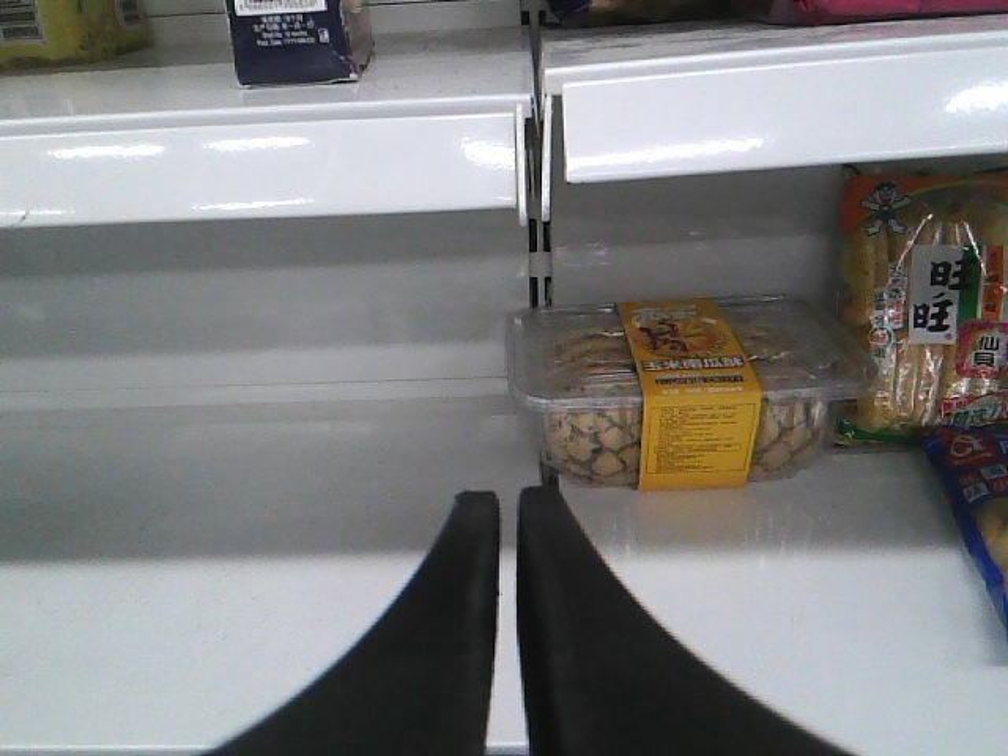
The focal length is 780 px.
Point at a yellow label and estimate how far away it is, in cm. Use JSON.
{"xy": [698, 377], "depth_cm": 49.9}
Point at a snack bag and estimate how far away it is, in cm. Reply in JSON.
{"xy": [925, 237], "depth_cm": 55.0}
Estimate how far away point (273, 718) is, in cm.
6.3
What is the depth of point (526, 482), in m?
0.57
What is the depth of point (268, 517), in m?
0.55
